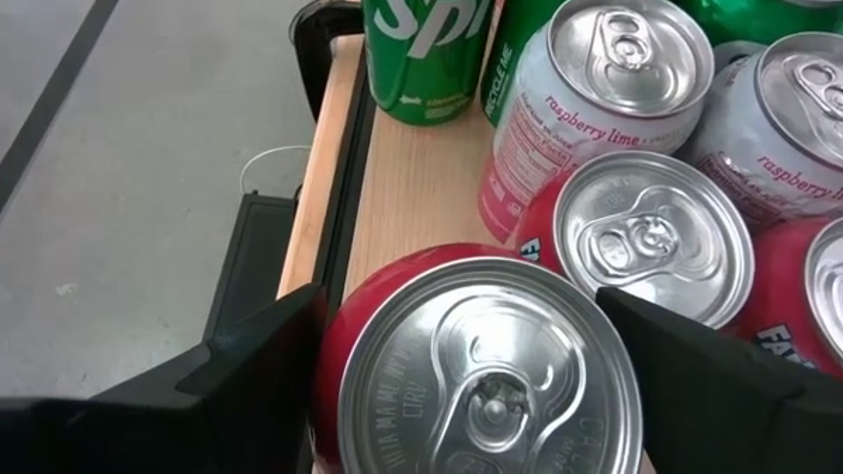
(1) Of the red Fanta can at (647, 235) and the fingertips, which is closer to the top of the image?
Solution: The red Fanta can at (647, 235) is nearer the top of the image than the fingertips.
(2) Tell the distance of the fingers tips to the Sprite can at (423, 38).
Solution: The Sprite can at (423, 38) is located 0.138 metres from the end effector's fingertips.
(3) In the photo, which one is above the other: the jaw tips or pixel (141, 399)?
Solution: In the photo, the jaw tips are above pixel (141, 399).
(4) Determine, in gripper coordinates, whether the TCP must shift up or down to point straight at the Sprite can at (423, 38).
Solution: For pointing at the Sprite can at (423, 38), the required vertical shift in the tool frame is up.
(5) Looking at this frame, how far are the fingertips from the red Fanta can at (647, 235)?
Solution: The distance separating the red Fanta can at (647, 235) from the fingertips is 0.054 metres.
